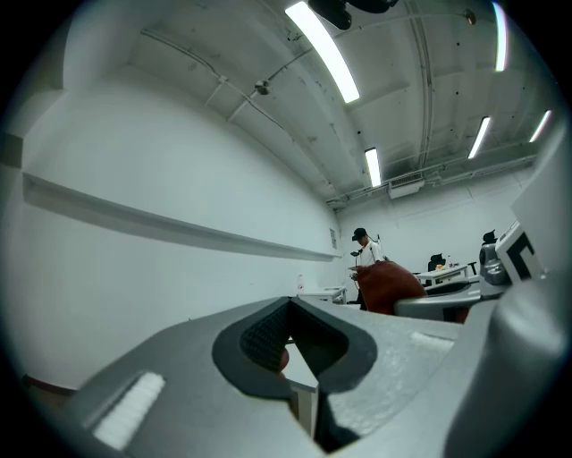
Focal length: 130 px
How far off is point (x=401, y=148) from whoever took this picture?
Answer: About 215 cm from the camera.
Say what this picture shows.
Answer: A wide-angle view from a gripper shows a white-walled room with ceiling lights, desks, a reddish-brown object and a person in a dark cap.
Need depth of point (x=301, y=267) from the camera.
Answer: Estimated at 221 cm.
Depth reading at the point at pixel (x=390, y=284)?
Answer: About 14 cm.
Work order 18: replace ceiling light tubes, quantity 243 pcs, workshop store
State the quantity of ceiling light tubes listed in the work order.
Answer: The work order lists 243 pcs of ceiling light tubes.
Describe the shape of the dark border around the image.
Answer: Rounded, like a fisheye lens
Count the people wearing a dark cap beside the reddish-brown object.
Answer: One
